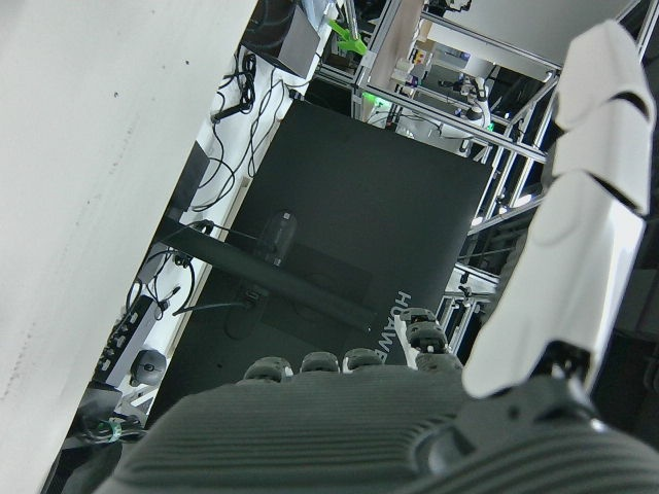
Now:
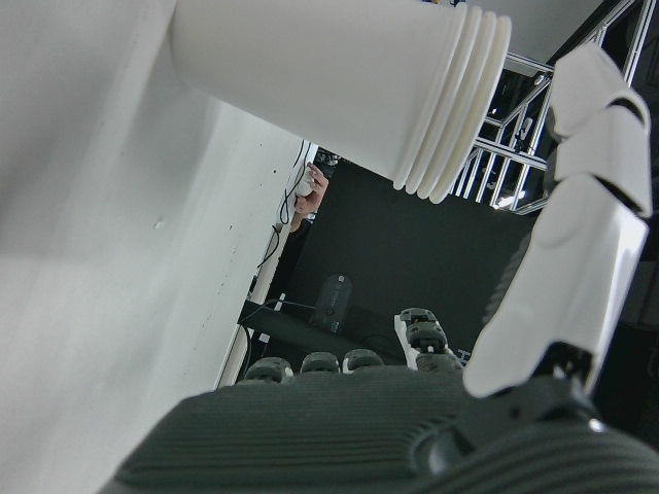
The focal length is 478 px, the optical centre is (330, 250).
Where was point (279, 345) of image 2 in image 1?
[219, 279]
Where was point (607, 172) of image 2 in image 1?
moved
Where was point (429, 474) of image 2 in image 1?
on the gripper
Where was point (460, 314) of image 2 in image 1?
[405, 256]
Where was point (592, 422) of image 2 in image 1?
on the gripper
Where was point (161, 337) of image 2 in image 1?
[7, 175]
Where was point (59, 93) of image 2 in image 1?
out of view
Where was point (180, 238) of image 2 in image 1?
[19, 57]
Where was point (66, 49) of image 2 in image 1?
out of view
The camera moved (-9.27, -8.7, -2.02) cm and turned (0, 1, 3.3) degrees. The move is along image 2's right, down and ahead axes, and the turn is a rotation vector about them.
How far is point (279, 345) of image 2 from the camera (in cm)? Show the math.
Match in image 1: (219, 279)
Lens distortion: small
With the camera's turn undone = (219, 279) rotated by (0, -1, -3.3) degrees = (212, 286)
Parallax in x = 212 - 279 = -67 px
Pixels from centre = 212 - 330 = -118 px
Depth = (focal length · move right - pixels from centre · move ahead) / parallax = (478 · (-9.27) - (-118) · (-2.02)) / (-67) = (-4431.06 - 238.36) / (-67) = -4669.42 / (-67) = 69.7 cm
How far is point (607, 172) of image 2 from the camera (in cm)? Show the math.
Match in image 1: it moved, so can't triangulate
Depth ≈ 8.4 cm
